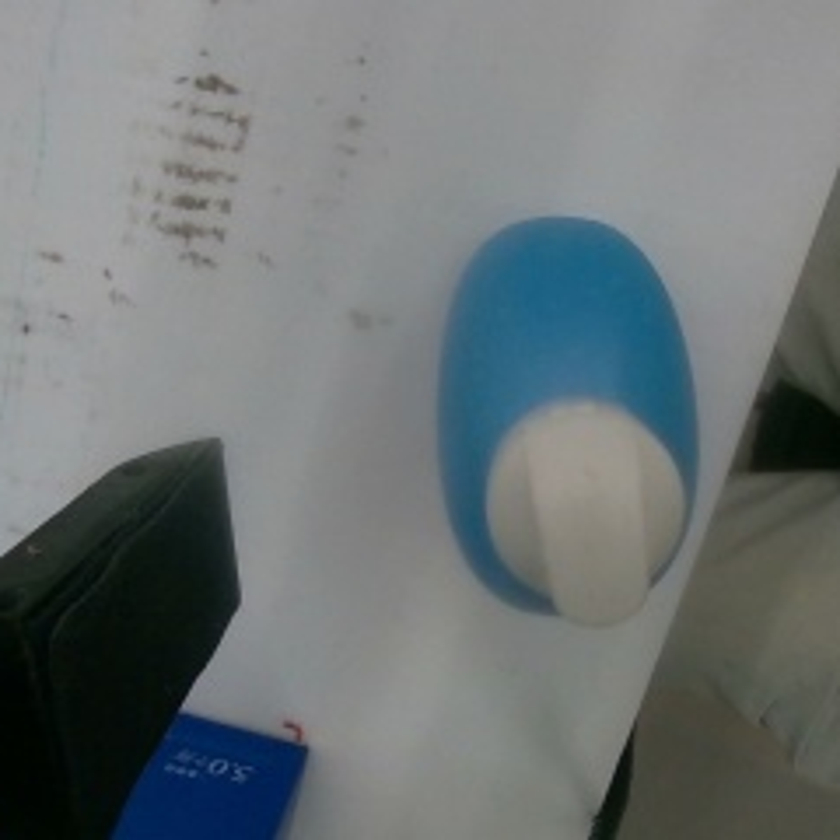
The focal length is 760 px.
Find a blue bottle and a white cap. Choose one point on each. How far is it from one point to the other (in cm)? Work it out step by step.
Blue bottle: pixel (565, 376), depth ≈ 13.7 cm
White cap: pixel (586, 498), depth ≈ 11.7 cm
Gap across the image ≈ 2.0 cm
Depth gap = 13.7 − 11.7 = 2.0 cm
Straight-line distance = √(gap across the image² + depth gap²) = √(2.0² + 2.0²) = 2.8 cm
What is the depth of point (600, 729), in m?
0.341
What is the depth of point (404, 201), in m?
0.296
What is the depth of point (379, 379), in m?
0.310
